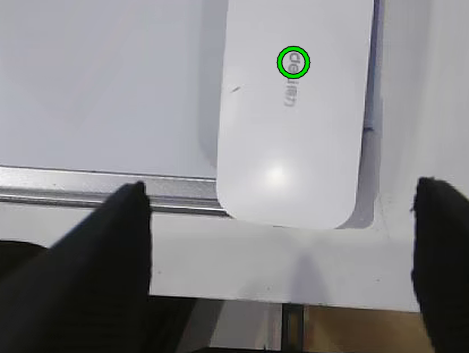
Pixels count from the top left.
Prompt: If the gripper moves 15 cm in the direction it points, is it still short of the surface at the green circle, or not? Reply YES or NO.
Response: NO

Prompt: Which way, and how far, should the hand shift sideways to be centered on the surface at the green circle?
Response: right 0.8 cm

